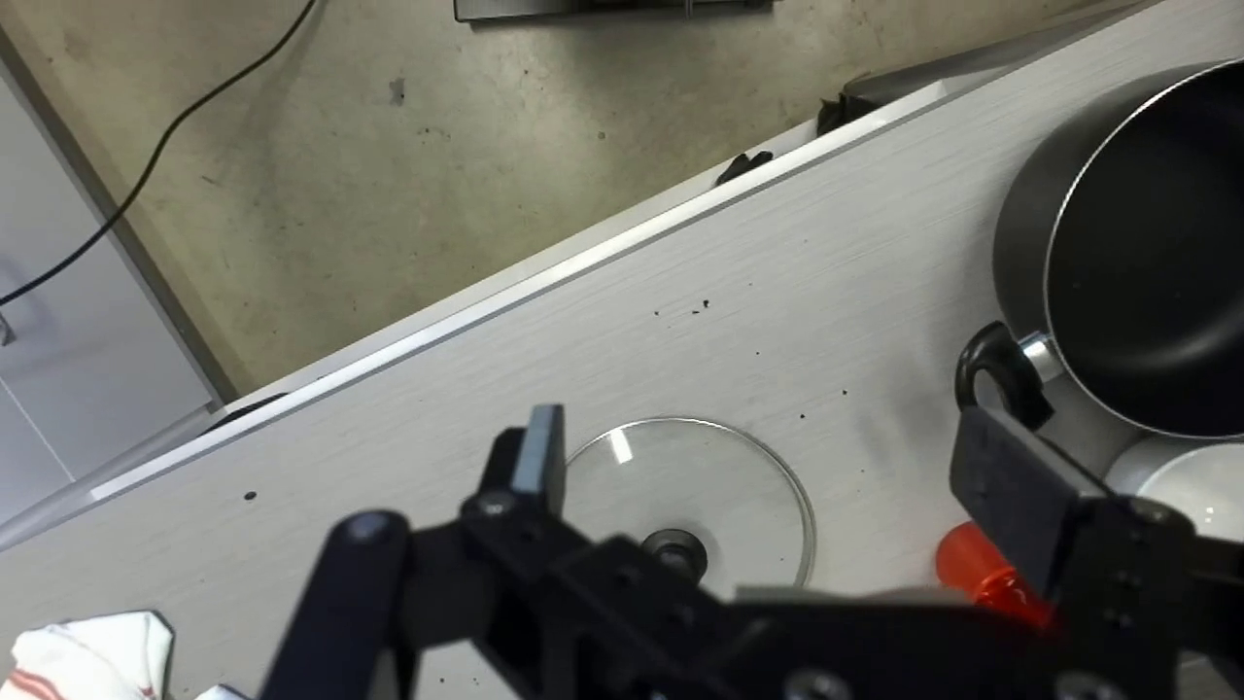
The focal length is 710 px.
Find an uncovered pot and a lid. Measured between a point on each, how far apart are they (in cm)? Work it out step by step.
Uncovered pot: at (1146, 262), depth ≈ 55.4 cm
Lid: at (702, 499), depth ≈ 63.4 cm
Difference in the image plane ≈ 39.1 cm
Depth difference = 63.4 − 55.4 = 8.0 cm
Straight-line distance = √(difference in the image plane² + depth difference²) = √(39.1² + 8.0²) = 39.9 cm
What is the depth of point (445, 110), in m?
1.479
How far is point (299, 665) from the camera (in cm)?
8.2
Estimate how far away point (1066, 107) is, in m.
0.530
